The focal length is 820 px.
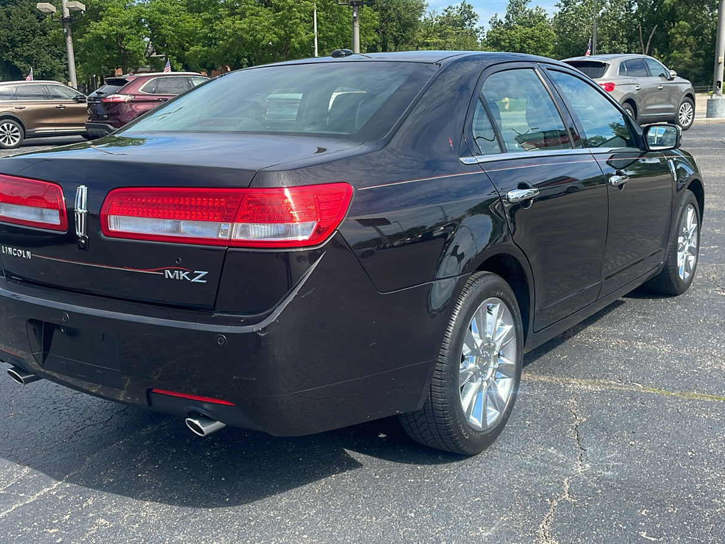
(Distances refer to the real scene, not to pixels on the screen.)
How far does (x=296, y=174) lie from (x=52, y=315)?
1022 mm

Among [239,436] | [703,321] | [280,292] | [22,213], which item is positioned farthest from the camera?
[703,321]

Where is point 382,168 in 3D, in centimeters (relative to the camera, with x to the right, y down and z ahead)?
(7, -36, 284)

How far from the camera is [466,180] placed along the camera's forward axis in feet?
10.3

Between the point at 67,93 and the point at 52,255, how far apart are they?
19255 millimetres

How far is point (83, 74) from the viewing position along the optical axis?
68.9 meters

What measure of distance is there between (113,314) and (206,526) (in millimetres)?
781

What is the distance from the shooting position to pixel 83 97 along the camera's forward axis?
66.9 feet

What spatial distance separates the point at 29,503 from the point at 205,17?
6193 cm

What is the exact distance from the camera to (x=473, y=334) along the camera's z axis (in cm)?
320

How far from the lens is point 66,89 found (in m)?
20.5

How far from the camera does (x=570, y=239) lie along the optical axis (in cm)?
380

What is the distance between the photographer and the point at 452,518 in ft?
9.20

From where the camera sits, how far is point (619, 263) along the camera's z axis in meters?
4.42

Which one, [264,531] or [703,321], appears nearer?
[264,531]

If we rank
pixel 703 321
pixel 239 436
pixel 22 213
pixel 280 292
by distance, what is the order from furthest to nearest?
1. pixel 703 321
2. pixel 239 436
3. pixel 22 213
4. pixel 280 292

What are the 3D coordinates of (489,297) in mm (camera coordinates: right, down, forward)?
(497, 100, 3221)

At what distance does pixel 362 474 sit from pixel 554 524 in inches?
29.2

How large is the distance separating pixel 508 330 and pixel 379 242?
3.27 feet

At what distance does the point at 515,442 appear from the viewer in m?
3.42

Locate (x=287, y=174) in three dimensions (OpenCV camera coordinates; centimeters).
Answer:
(-24, -30, 256)

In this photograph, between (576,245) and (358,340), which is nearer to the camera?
(358,340)
